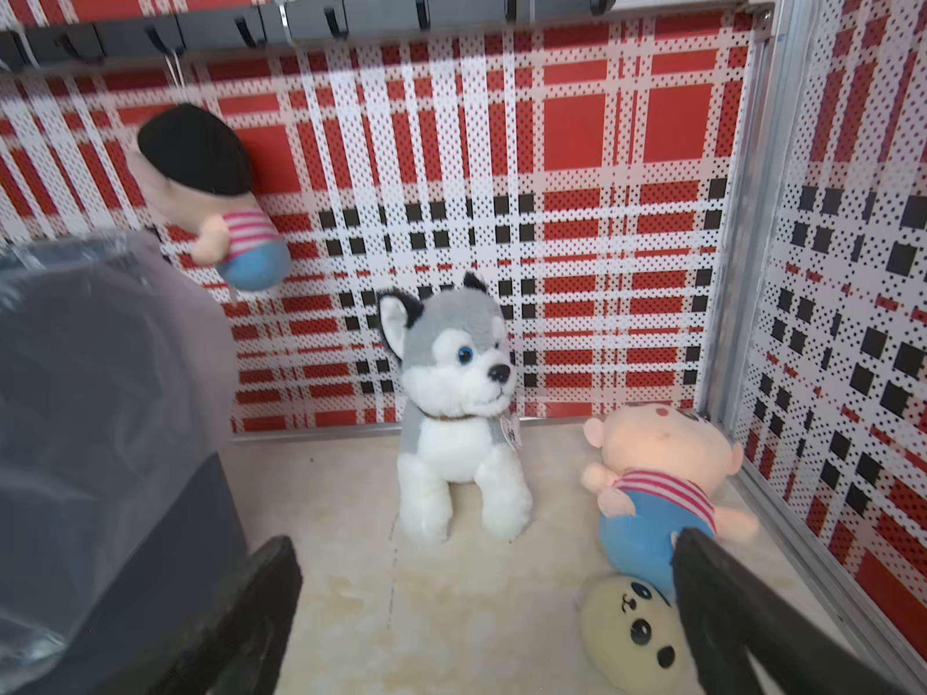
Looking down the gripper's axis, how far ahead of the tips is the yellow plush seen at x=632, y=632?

9.3 centimetres

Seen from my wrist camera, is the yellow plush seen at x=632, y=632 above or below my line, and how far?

19.5 centimetres down

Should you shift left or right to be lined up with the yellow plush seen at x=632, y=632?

Right

